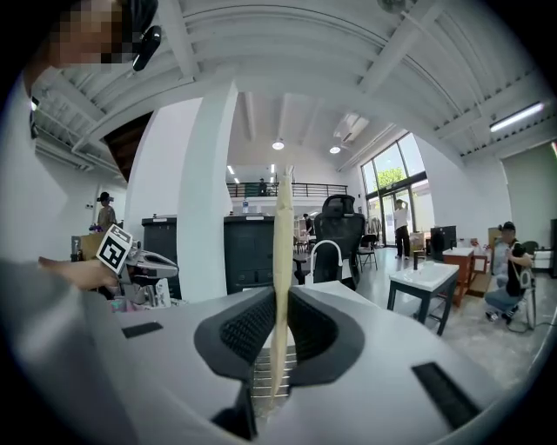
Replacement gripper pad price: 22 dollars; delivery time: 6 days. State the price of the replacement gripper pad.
The replacement gripper pad costs 22 dollars.
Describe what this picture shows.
A fisheye view shows a gripper with black fingers holding a long, pale item upright over a light surface, in a bright, high-ceilinged workspace with several people, desks and a black office chair.
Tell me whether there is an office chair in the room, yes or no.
Yes, there is a black office chair in the room.
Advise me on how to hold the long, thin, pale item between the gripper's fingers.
Grip gently and keep it upright.
Compute the depth of the spot at (386, 162) in camera coordinates. No need to be exact. Reply in plain English.
Somewhere near 170 inches.
How far back from the lens is the point near (280, 253)? No need to be exact. Reply in plain English.
The camera is 4 inches from the point near (280, 253).
